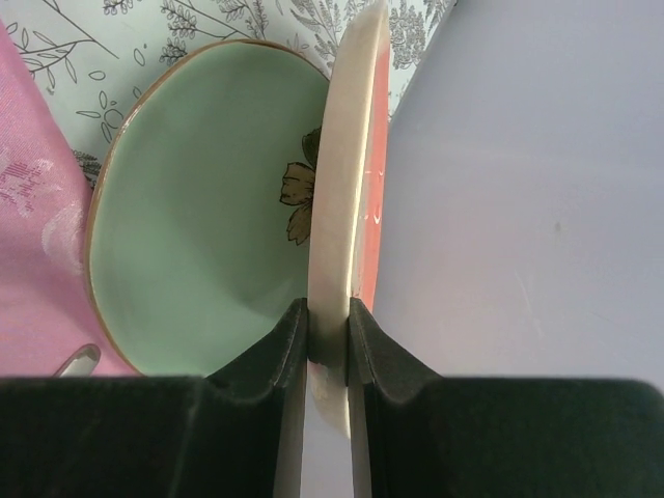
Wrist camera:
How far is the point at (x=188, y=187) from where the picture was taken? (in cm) 20.3 centimeters
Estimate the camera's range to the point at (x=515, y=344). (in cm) 28.9 centimeters
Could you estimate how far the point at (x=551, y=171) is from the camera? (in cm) 33.1 centimeters
